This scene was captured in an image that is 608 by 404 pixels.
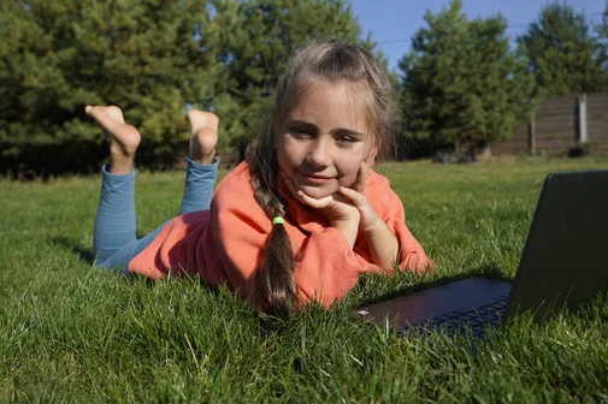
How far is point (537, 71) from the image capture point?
40827 millimetres

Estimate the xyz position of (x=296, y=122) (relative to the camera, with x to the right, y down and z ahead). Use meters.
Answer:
(-0.03, -0.28, 2.03)

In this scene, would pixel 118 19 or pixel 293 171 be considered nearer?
pixel 293 171

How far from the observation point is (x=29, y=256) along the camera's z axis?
3.56 metres

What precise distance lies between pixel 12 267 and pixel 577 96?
72.0 ft

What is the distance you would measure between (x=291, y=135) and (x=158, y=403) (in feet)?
3.45

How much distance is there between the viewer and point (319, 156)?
1.98 metres

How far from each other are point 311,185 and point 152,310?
69 centimetres

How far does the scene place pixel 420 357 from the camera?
1468mm

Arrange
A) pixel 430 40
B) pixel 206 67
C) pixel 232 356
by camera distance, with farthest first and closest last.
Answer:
1. pixel 430 40
2. pixel 206 67
3. pixel 232 356

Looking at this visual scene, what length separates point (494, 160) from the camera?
2025 cm

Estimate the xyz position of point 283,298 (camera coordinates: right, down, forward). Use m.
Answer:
(-0.06, 0.30, 1.81)

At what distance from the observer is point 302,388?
139 centimetres

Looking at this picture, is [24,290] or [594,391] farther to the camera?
[24,290]

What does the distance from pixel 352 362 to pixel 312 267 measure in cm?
49

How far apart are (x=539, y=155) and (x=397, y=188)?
14926mm

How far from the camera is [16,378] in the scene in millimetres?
1616

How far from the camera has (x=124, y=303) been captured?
2.17 m

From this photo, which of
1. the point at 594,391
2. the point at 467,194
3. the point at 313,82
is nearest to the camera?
the point at 594,391

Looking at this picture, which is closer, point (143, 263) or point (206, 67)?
point (143, 263)

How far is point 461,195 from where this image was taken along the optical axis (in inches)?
256

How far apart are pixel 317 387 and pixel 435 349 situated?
1.12 ft

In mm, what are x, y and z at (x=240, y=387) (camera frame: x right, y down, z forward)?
(-162, 473, 1473)
